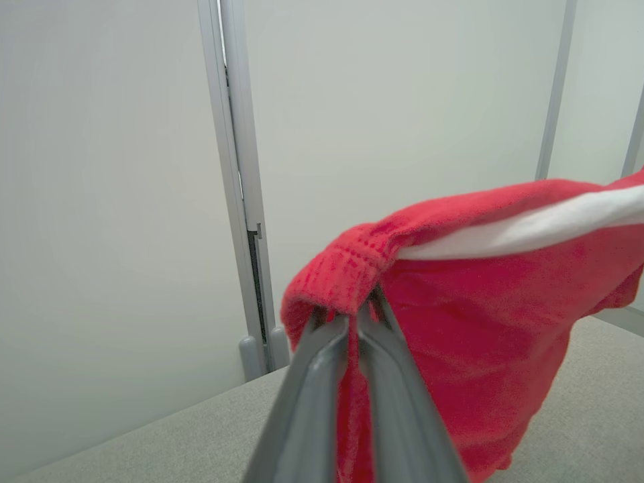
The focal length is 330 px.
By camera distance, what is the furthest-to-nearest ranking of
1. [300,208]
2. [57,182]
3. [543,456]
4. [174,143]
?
[300,208] > [174,143] > [57,182] > [543,456]

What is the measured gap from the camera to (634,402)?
357 millimetres

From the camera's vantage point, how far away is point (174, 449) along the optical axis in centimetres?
37.2

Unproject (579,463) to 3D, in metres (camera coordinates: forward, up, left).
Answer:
(0.292, -0.229, -0.264)

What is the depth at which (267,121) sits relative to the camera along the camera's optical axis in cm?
66.2

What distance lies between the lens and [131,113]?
1.823 ft

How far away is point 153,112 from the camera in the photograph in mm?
570

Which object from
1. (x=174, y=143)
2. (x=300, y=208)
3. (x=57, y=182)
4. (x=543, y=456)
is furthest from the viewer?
(x=300, y=208)

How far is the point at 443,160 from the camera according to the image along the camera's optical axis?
0.83 meters

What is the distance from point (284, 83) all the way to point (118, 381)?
2.133 feet

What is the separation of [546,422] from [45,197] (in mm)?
751

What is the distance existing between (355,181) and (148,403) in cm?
64.5

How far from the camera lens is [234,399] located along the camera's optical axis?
44.1cm

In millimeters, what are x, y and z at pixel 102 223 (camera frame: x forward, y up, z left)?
(572, 30, 355)

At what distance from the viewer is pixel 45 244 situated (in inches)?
21.25

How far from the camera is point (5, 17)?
45.5 centimetres

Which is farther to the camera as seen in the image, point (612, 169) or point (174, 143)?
point (612, 169)

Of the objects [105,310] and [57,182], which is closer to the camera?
[57,182]

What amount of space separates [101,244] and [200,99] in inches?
11.66

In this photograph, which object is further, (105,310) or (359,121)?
(359,121)

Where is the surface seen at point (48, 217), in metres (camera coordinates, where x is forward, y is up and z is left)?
(0.534, 0.036, 0.414)

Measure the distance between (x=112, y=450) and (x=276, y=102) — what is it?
1.971 ft

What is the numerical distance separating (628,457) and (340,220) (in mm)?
643
